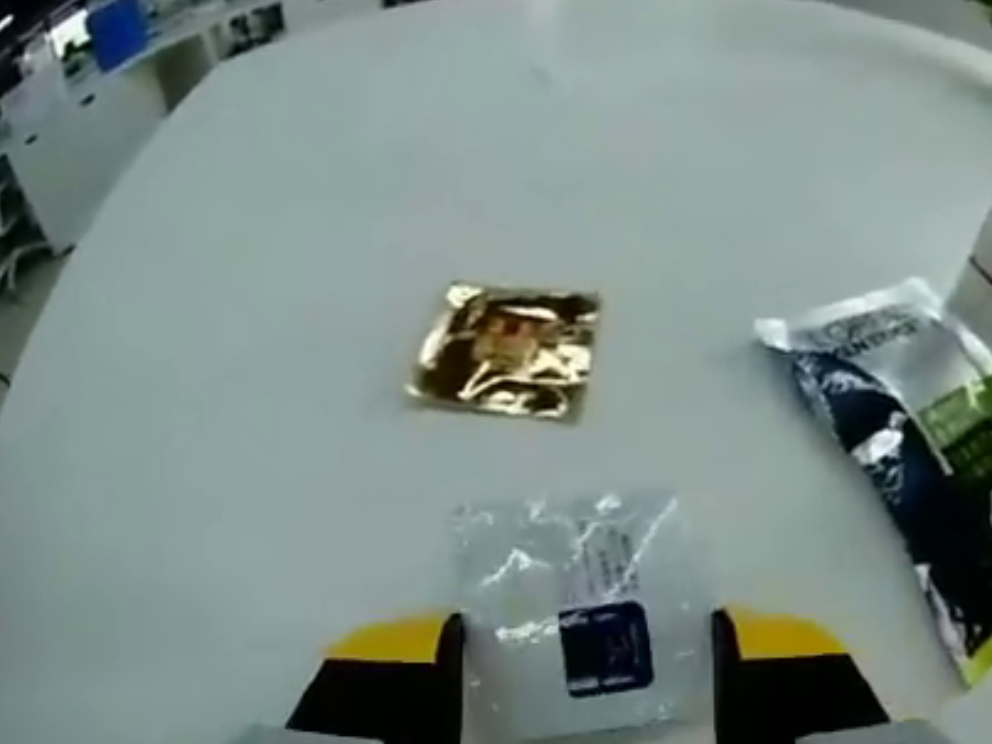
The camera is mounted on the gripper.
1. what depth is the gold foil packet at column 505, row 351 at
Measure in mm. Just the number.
194
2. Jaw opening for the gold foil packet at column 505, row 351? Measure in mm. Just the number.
65
